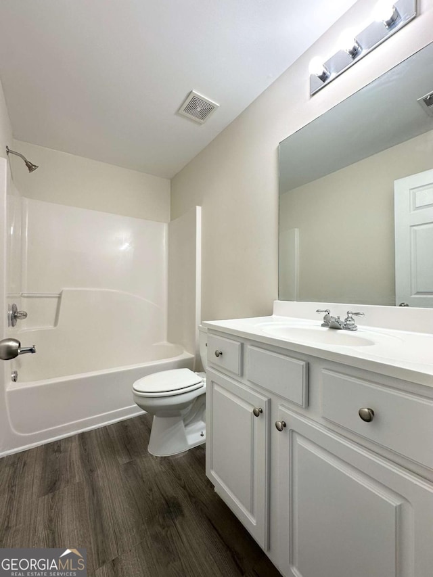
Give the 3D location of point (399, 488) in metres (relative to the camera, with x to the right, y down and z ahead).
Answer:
(0.38, 0.42, 0.51)

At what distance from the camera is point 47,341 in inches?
85.9

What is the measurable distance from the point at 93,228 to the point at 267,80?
1.93 metres

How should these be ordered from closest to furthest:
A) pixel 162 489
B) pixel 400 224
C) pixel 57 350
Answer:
pixel 400 224, pixel 162 489, pixel 57 350

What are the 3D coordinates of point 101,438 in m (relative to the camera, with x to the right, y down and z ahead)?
(-0.80, 1.04, 1.70)

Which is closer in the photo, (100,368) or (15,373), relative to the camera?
(15,373)

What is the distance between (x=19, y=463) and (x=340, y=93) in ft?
8.79

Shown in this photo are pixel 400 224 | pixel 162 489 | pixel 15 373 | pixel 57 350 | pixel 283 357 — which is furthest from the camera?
pixel 57 350

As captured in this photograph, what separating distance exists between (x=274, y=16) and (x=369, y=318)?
1.48 metres

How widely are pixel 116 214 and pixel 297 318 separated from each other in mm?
2144

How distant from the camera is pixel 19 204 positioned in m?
2.03

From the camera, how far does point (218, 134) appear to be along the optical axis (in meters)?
2.03

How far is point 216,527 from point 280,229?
150 centimetres

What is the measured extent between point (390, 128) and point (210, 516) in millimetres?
1853

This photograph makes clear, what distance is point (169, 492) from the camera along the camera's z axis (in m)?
1.24

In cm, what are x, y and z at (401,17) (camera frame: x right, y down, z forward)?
(73, -107, 97)

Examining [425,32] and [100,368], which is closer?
[425,32]

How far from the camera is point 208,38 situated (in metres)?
1.27

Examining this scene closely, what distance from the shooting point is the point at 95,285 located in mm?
2453

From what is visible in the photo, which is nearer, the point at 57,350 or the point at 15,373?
the point at 15,373

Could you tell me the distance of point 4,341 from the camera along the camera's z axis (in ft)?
3.51

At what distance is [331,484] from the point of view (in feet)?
2.09

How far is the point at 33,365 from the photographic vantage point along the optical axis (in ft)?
6.91
